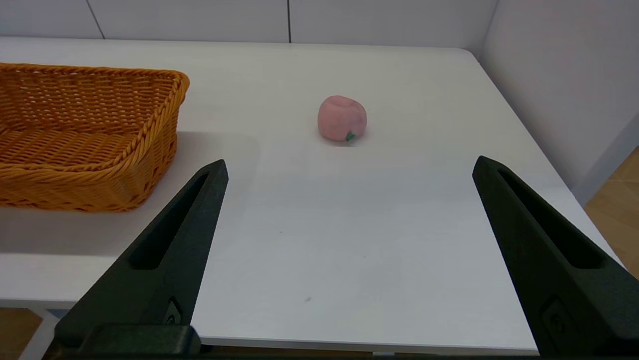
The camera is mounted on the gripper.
Prompt: the peach, width
Measure in metres.
Response: 0.062 metres or so.

Prompt: Please estimate how far the peach near (342, 118) lies from the basket near (85, 135). Measure in metres.
Response: Best guess: 0.326 metres.

